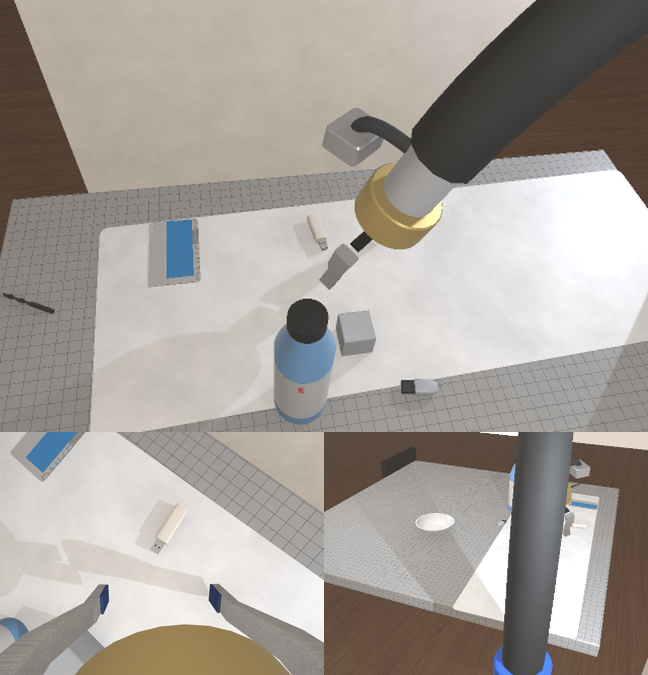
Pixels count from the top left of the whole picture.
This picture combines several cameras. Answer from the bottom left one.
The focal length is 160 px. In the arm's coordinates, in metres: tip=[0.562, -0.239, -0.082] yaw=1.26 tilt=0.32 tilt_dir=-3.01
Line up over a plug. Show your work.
Plug: pixel (169, 527)
Where the gripper would land: (160, 589)
Gap right in the image ≈ 0.009 m
Gap up in the image ≈ 0.056 m
Image right, in the arm's axes = (cos(yaw), sin(yaw)) = (cos(1.26), sin(1.26)) = (0.306, 0.952)
Image up, in the arm's axes = (-sin(yaw), cos(yaw)) = (-0.952, 0.306)
Move = gap right · image right + gap up · image up = 0.009 · (0.306, 0.952) + 0.056 · (-0.952, 0.306) = (-0.051, 0.026) m
Goal = tip + move = (0.562, -0.239) + (-0.051, 0.026) = (0.511, -0.213) m
Length of the move = √((-0.051)² + 0.026²) = 0.057 m
Lined up before moving (within 0.02 m)? 0.057 ≥ 0.02, so no
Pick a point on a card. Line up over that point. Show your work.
Card: pixel (49, 442)
Where the gripper would land: (160, 589)
Gap right in the image ≈ -0.117 m
Gap up in the image ≈ 0.151 m
Image right, in the arm's axes = (cos(yaw), sin(yaw)) = (cos(1.26), sin(1.26)) = (0.306, 0.952)
Image up, in the arm's axes = (-sin(yaw), cos(yaw)) = (-0.952, 0.306)
Move = gap right · image right + gap up · image up = -0.117 · (0.306, 0.952) + 0.151 · (-0.952, 0.306) = (-0.180, -0.065) m
Goal = tip + move = (0.562, -0.239) + (-0.180, -0.065) = (0.382, -0.304) m
Length of the move = √((-0.180)² + (-0.065)²) = 0.191 m
Lined up before moving (within 0.02 m)? 0.191 ≥ 0.02, so no
